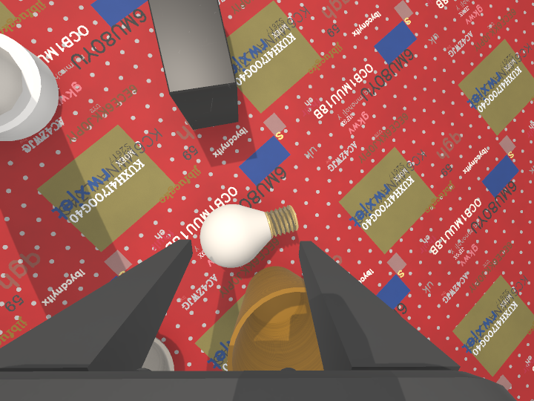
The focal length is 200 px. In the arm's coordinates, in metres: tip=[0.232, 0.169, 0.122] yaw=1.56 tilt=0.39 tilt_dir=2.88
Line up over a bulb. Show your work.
Bulb: at (242, 232)
Spot straight below the gripper: (245, 240)
Offset right in the image ≈ -0.002 m
Offset up in the image ≈ 0.006 m
Image right, in the arm's axes = (cos(yaw), sin(yaw)) = (cos(1.56), sin(1.56)) = (0.011, 1.000)
Image up, in the arm's axes = (-sin(yaw), cos(yaw)) = (-1.000, 0.011)
Move = offset right · image right + offset up · image up = -0.002 · (0.011, 1.000) + 0.006 · (-1.000, 0.011) = (-0.006, -0.002) m
New position = tip + move = (0.232, 0.169) + (-0.006, -0.002) = (0.226, 0.167) m
Distance to move = √((-0.006)² + (-0.002)²) = 0.006 m
Lined up to begin with (within 0.02 m)? 0.006 < 0.02, so yes
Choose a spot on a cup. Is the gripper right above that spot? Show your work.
Cup: at (274, 325)
Spot straight below the gripper: (245, 240)
Offset right in the image ≈ 0.033 m
Offset up in the image ≈ -0.097 m
Image right, in the arm's axes = (cos(yaw), sin(yaw)) = (cos(1.56), sin(1.56)) = (0.011, 1.000)
Image up, in the arm's axes = (-sin(yaw), cos(yaw)) = (-1.000, 0.011)
Move = offset right · image right + offset up · image up = 0.033 · (0.011, 1.000) + (-0.097) · (-1.000, 0.011) = (0.097, 0.032) m
New position = tip + move = (0.232, 0.169) + (0.097, 0.032) = (0.329, 0.201) m
Distance to move = √(0.097² + 0.032²) = 0.102 m
Lined up (within 0.02 m)? 0.102 ≥ 0.02, so no
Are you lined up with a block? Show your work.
Block: at (196, 60)
Spot straight below the gripper: (245, 240)
Offset right in the image ≈ -0.035 m
Offset up in the image ≈ 0.129 m
Image right, in the arm's axes = (cos(yaw), sin(yaw)) = (cos(1.56), sin(1.56)) = (0.011, 1.000)
Image up, in the arm's axes = (-sin(yaw), cos(yaw)) = (-1.000, 0.011)
Move = offset right · image right + offset up · image up = -0.035 · (0.011, 1.000) + 0.129 · (-1.000, 0.011) = (-0.129, -0.034) m
New position = tip + move = (0.232, 0.169) + (-0.129, -0.034) = (0.103, 0.135) m
Distance to move = √((-0.129)² + (-0.034)²) = 0.133 m
Lined up (within 0.02 m)? 0.133 ≥ 0.02, so no
